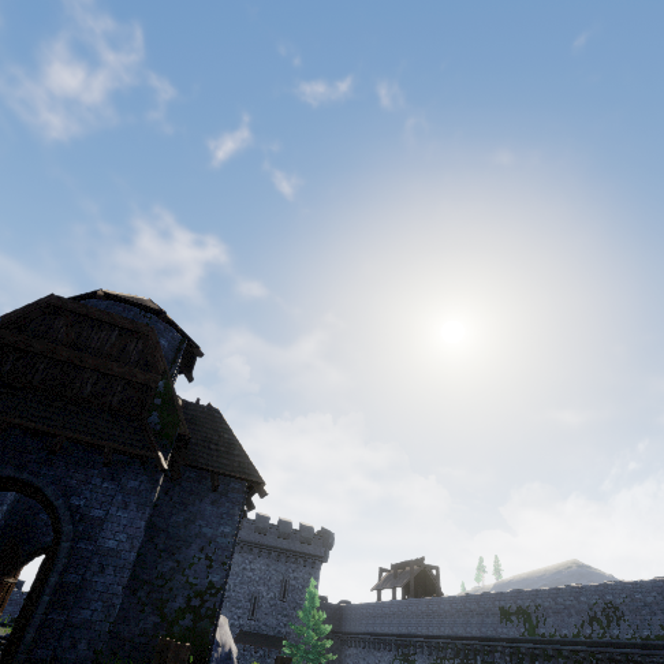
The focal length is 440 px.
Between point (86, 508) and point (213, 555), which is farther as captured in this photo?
point (213, 555)

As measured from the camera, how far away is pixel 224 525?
14028 millimetres

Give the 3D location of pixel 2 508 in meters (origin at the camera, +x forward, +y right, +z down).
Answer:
(16.11, -12.86, 6.99)

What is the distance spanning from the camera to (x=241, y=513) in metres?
15.0

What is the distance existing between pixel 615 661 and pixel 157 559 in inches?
869

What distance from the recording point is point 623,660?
766 inches

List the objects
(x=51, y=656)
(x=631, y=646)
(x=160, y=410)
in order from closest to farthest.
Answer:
(x=51, y=656) → (x=160, y=410) → (x=631, y=646)

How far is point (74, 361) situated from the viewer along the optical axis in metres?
12.1

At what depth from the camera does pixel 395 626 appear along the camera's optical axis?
3545 cm

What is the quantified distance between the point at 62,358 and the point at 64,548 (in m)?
5.11

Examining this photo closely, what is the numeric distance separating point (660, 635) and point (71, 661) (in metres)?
23.0

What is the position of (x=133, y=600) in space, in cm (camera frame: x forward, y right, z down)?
(1193, -582, 790)

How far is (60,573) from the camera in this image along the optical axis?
9198mm

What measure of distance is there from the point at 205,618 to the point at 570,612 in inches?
798

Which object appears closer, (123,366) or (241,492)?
(123,366)

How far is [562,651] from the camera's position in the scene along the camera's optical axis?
22.0 metres

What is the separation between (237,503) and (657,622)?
19.4 m

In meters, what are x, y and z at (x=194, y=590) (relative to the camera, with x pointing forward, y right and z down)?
(12.65, -4.25, 8.05)

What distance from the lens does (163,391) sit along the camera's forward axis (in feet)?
41.4

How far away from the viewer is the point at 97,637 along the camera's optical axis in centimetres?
895

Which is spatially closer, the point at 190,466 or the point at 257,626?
the point at 190,466

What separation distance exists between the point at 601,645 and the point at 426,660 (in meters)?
15.8

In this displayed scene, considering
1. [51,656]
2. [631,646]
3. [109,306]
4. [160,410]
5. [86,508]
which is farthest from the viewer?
[631,646]
